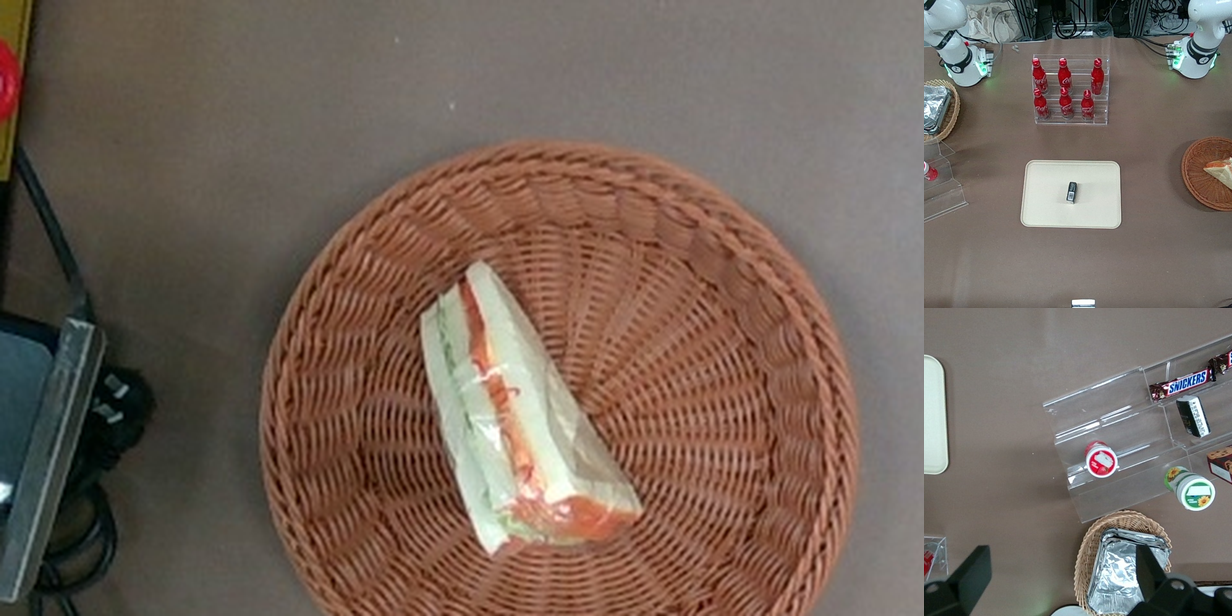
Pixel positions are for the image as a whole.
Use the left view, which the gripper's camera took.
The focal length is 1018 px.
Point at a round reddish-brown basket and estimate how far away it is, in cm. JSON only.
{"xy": [710, 389], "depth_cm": 52.8}
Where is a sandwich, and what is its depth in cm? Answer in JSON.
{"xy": [517, 420], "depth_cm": 44.6}
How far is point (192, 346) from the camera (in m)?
0.564
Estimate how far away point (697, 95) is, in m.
0.511
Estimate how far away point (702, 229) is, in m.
0.477
